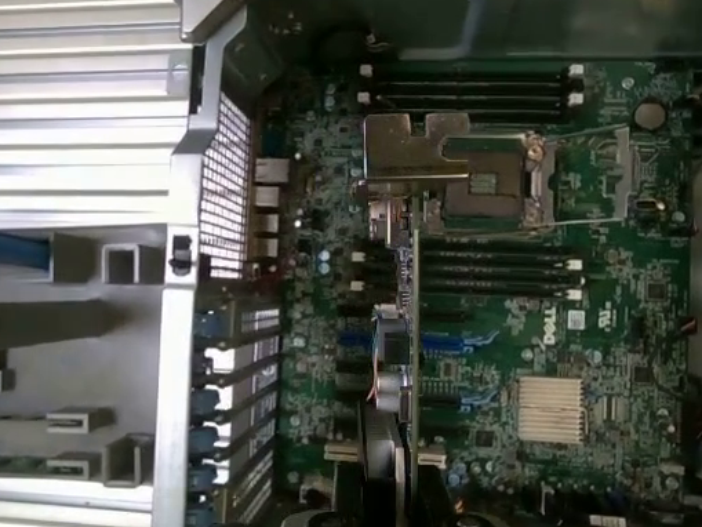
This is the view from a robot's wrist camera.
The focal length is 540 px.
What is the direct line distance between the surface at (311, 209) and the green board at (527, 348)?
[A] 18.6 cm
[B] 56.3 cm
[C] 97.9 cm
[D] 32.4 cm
A
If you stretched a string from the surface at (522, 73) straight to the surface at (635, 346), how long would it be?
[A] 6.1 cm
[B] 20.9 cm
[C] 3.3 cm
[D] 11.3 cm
B
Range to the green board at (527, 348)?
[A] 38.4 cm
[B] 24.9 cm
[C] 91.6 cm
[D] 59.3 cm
A
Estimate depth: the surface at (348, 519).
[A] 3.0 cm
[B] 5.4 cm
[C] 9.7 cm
C
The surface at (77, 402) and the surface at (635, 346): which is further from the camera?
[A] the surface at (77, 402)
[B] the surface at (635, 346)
A
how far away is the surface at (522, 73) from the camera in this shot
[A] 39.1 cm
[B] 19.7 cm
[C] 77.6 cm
A
